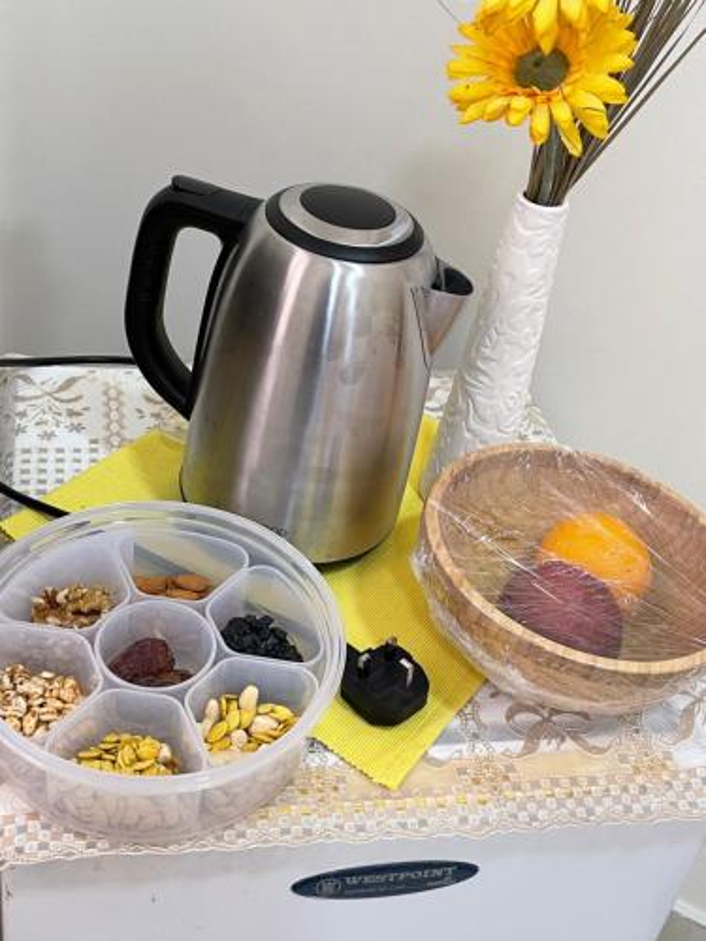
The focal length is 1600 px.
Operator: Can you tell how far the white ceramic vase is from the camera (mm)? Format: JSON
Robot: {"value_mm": 1010}
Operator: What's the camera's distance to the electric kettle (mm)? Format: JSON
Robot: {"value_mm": 924}
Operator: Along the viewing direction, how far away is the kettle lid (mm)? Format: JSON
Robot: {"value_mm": 918}
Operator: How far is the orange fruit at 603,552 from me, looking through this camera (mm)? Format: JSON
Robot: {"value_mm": 978}
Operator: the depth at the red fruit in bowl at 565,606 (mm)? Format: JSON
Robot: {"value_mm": 938}
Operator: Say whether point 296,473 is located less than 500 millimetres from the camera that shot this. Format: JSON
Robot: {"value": false}
